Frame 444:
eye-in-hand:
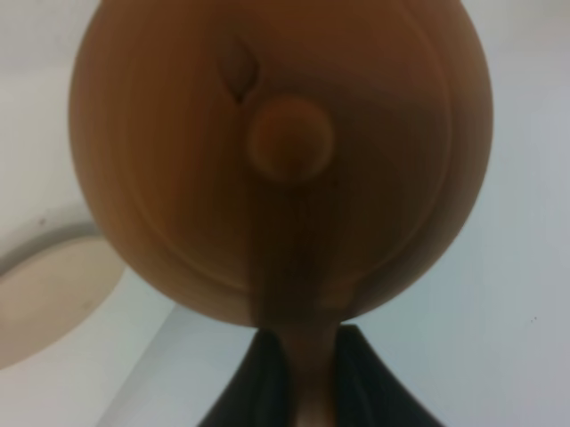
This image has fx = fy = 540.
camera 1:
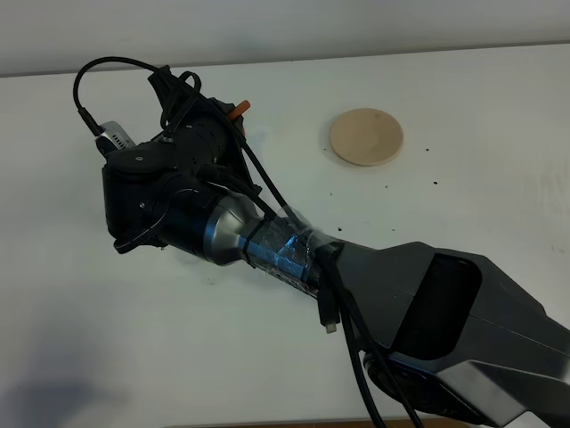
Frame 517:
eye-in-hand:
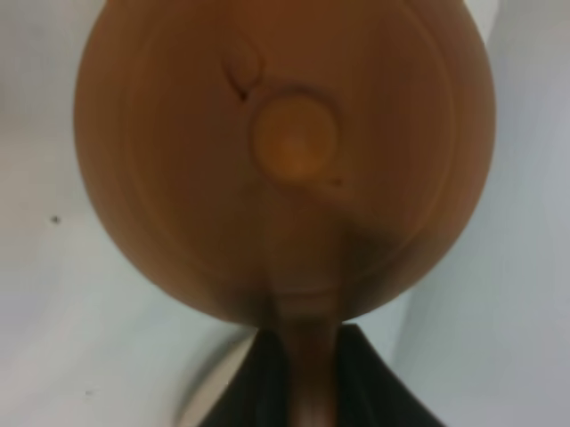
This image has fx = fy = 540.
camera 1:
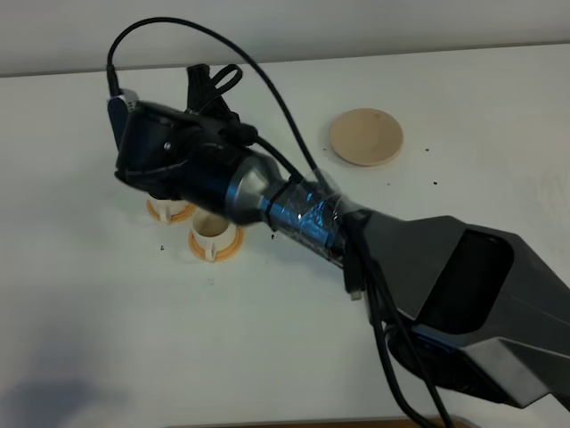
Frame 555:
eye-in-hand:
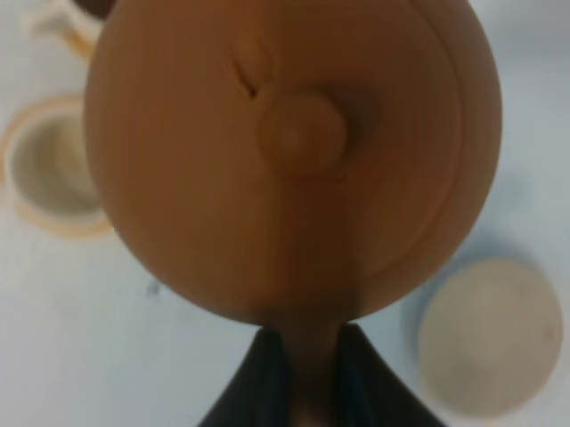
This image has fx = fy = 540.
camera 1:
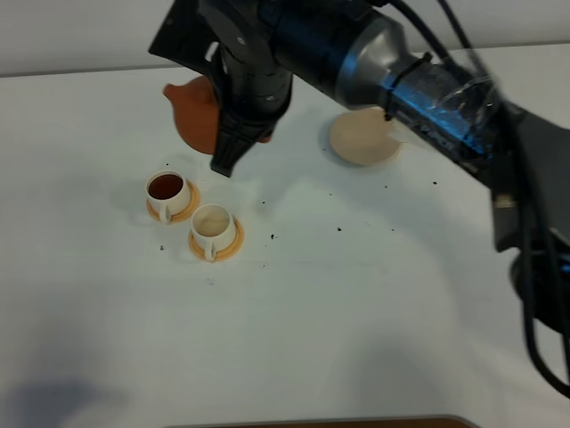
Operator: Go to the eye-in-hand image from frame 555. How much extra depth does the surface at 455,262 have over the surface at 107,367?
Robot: 47 millimeters
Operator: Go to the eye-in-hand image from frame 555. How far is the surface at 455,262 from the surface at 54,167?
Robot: 242 millimeters
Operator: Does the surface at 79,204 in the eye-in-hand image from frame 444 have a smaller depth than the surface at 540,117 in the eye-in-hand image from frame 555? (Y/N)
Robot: Y
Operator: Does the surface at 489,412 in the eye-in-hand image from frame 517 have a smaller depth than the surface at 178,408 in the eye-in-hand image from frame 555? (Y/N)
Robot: N
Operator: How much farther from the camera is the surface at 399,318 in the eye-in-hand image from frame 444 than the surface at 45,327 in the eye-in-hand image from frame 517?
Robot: 245 millimeters
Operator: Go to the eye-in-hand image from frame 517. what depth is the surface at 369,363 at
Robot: 96 millimeters
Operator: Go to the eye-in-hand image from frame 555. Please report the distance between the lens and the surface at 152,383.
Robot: 303 millimeters
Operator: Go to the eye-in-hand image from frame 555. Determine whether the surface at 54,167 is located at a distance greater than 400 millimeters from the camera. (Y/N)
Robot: N
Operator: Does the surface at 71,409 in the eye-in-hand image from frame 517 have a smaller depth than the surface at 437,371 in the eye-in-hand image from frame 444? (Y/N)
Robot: Y
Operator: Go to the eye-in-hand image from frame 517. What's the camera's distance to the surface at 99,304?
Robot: 236 millimeters
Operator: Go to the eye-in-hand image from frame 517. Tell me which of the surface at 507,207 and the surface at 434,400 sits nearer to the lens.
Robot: the surface at 507,207
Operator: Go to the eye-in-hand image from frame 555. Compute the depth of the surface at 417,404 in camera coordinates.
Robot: 84 millimeters
